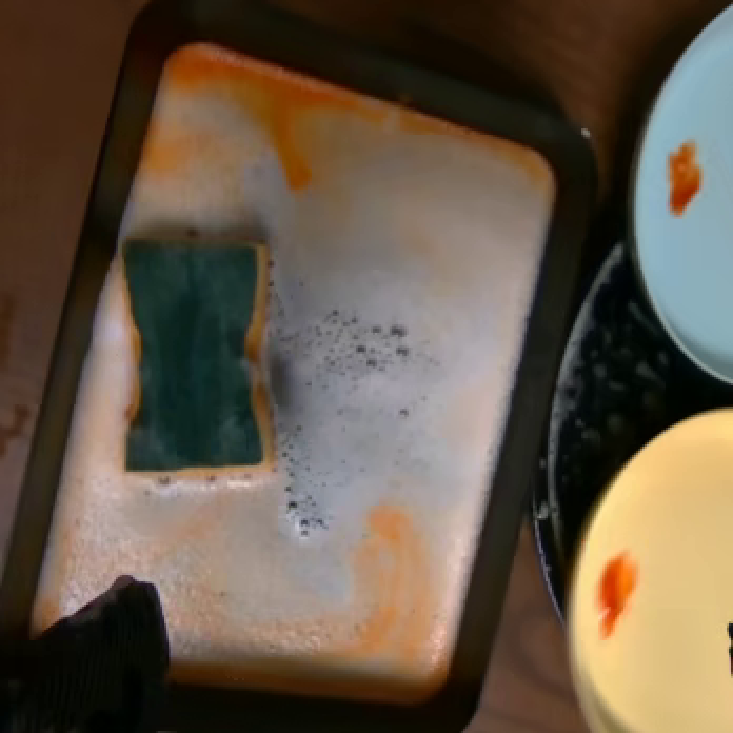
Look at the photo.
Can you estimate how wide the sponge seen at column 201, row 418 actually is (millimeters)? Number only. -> 45
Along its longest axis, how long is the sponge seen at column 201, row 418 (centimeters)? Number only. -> 8.8
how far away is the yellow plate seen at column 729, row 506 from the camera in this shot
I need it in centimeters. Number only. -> 35.3
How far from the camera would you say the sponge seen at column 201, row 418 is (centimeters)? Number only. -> 26.3
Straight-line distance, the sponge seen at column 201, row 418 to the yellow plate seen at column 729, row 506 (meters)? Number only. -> 0.261
